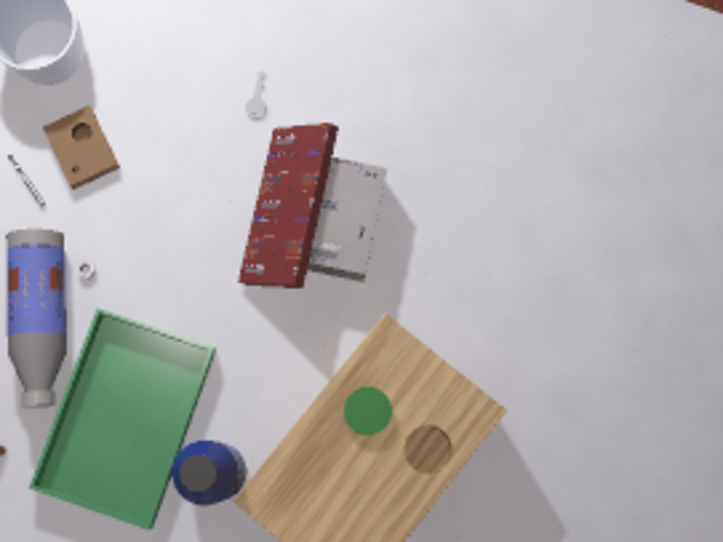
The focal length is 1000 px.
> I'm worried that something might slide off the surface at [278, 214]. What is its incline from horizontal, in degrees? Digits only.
42
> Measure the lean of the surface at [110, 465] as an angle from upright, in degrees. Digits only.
90
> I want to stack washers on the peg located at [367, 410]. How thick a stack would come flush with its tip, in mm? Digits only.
9
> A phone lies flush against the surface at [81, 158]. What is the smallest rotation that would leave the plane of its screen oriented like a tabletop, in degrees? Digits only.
1
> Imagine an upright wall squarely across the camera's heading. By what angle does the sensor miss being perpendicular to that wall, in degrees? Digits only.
11
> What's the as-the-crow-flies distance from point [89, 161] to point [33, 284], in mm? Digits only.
143
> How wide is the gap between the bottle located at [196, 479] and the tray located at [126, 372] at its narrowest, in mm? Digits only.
12
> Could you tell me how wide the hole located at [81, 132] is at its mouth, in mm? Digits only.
21
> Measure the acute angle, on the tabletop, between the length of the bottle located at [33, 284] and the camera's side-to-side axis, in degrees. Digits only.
86
